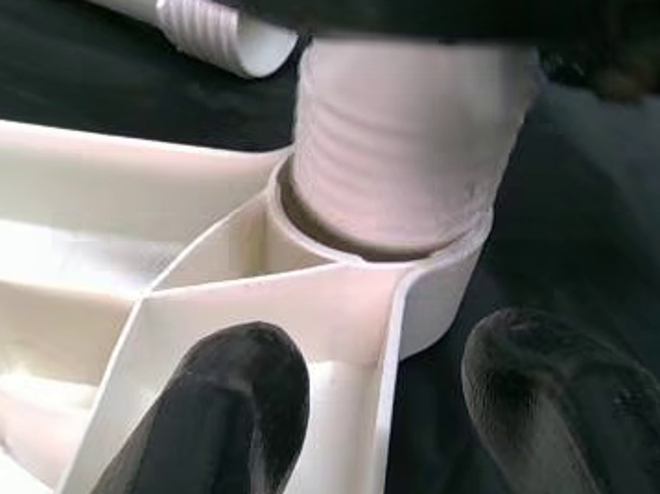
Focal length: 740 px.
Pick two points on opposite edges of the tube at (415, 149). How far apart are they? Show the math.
Physical size: about 4.4 cm
Edge pixels: (295, 146), (507, 153)
Size in the image = sqrt((507 - 295)^2 + (153 - 146)^2) = 212 px
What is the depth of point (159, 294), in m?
0.159
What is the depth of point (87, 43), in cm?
25.4
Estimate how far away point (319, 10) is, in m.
0.093
